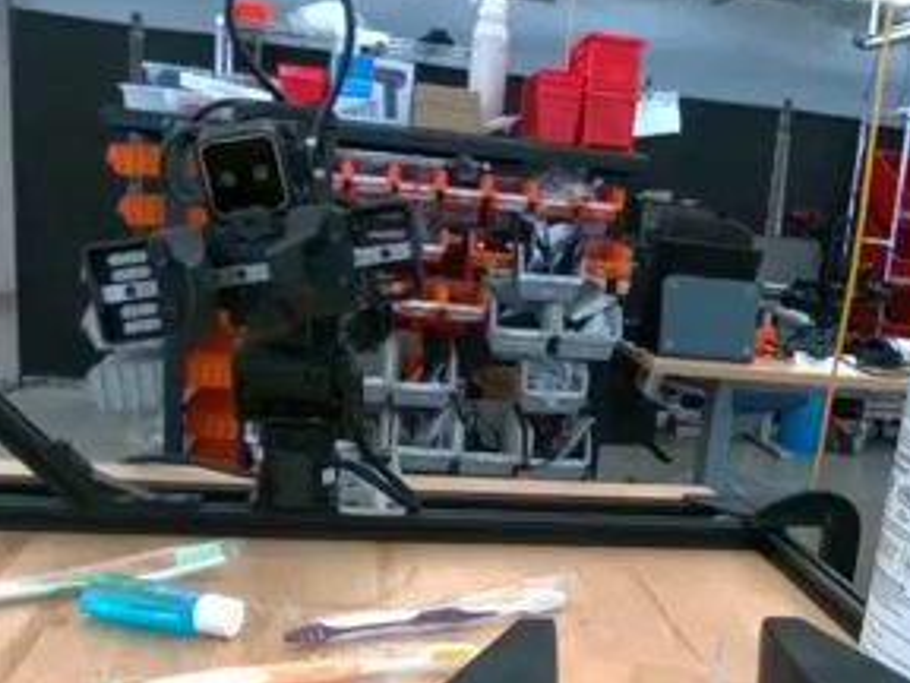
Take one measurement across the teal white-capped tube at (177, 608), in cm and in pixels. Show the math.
Real span ~ 9.7 cm
Opposite edges: (80, 595), (243, 618)
Apparent span = sqrt((243 - 80)**2 + (618 - 595)**2) = 165 px
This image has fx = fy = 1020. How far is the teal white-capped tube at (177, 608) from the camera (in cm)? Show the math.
Distance from the camera = focal length * real span / apparent span = 1020 * 9.7 / 165 = 60.0 cm
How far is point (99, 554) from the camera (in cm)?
67.2
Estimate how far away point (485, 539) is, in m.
0.776
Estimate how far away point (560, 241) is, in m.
2.372
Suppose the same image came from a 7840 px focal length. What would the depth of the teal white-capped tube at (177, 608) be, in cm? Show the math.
Distance from the camera = focal length * real span / apparent span = 7840 * 9.7 / 165 = 460.9 cm
